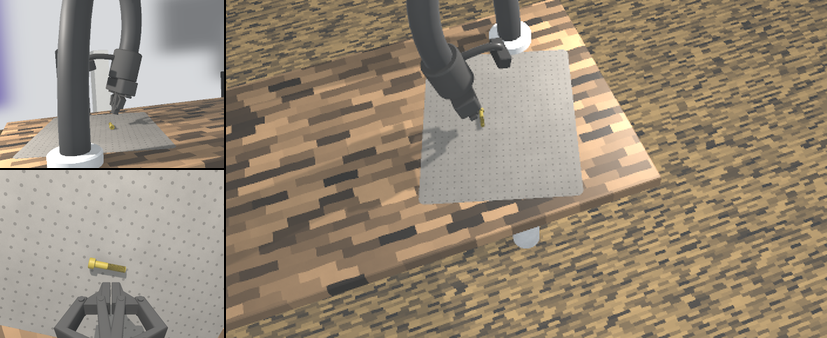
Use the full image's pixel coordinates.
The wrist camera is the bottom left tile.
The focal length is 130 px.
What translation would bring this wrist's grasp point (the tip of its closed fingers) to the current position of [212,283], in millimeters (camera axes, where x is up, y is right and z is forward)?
(-6, 129, 44)

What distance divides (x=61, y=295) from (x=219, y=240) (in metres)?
0.20

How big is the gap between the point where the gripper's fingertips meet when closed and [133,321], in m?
0.08

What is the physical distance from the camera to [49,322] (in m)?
0.17

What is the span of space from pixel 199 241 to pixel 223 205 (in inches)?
1.76

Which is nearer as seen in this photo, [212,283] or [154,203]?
[154,203]

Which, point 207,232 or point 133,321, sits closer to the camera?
point 207,232

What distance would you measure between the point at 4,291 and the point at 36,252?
0.208 feet

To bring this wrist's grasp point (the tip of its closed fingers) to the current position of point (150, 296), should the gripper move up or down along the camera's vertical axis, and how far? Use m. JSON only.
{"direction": "down", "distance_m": 0.023}

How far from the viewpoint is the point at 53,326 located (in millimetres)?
168

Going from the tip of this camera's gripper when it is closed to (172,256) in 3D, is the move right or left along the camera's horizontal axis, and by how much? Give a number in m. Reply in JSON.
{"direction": "right", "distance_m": 0.072}

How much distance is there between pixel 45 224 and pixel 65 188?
44mm

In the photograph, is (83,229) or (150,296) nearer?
(83,229)

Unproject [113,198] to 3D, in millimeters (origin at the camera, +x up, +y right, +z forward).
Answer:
(59, 2, 136)

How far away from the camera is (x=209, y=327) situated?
18.2cm

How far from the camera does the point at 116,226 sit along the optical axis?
0.468ft

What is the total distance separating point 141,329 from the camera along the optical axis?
0.18 m

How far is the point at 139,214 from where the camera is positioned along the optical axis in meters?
0.14

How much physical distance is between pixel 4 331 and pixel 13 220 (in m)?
0.14

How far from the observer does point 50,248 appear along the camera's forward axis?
0.474ft

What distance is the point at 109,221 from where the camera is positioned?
0.14m

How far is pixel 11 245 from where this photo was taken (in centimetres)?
14.1

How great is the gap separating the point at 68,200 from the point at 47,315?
14.1 cm

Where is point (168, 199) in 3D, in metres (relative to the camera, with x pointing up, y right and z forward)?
(0.058, 0.061, 0.139)

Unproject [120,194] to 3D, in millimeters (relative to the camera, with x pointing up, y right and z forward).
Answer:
(62, 9, 135)
